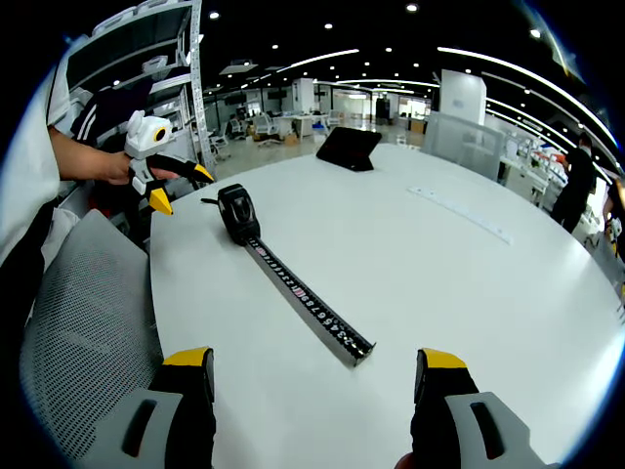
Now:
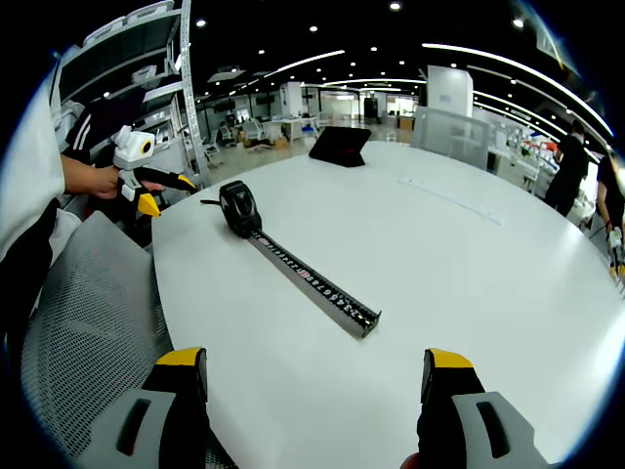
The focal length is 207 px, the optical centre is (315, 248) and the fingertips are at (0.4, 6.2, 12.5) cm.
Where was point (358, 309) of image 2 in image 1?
[353, 337]
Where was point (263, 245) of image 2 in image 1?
[259, 256]
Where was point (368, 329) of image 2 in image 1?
[361, 360]
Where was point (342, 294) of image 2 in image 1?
[337, 319]
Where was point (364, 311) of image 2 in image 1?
[358, 340]
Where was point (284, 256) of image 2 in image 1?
[280, 270]
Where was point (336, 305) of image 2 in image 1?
[329, 331]
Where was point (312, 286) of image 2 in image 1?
[306, 307]
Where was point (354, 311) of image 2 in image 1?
[348, 339]
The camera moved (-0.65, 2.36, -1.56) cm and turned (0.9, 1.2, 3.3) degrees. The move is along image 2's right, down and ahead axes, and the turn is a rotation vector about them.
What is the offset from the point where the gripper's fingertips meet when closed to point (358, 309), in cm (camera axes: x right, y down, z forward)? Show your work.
Same point in image 1: (353, 337)
Lens distortion: too large to triangulate
Estimated depth ≈ 19.7 cm
Right of the camera ≈ 4.3 cm
Down from the camera ≈ 6.1 cm
Offset = (right, down, depth) - fingertips = (4.3, 6.1, 19.7) - (0.4, 6.2, 12.5) = (3.9, -0.1, 7.2) cm
Would closing now pinch that exact spot? no
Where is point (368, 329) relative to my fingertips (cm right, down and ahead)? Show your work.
Same point in image 1: (361, 360)
Lens distortion: too large to triangulate
Estimated depth ≈ 18.2 cm
Right of the camera ≈ 5.0 cm
Down from the camera ≈ 7.8 cm
Offset = (right, down, depth) - fingertips = (5.0, 7.8, 18.2) - (0.4, 6.2, 12.5) = (4.6, 1.6, 5.7) cm
Would closing now pinch that exact spot? no
